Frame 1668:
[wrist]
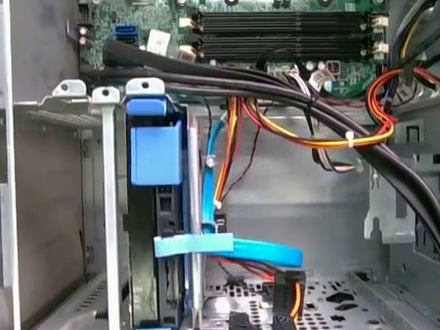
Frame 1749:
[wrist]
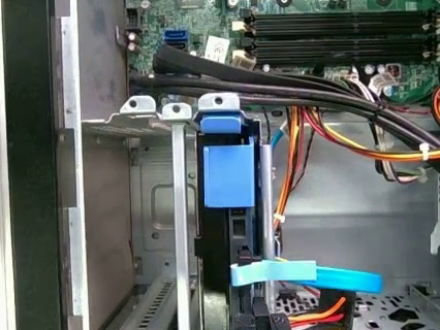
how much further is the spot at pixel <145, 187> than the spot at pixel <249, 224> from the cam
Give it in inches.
6.1

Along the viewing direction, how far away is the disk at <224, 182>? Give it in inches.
6.7

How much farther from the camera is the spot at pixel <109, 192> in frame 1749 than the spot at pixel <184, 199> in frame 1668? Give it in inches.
3.1

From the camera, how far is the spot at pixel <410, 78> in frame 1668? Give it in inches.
11.0

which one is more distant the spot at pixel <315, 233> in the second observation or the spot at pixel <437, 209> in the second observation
spot at pixel <315, 233> in the second observation

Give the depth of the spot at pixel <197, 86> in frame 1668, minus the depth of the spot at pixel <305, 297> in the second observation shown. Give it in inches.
-2.1

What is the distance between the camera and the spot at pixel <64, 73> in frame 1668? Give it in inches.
11.8

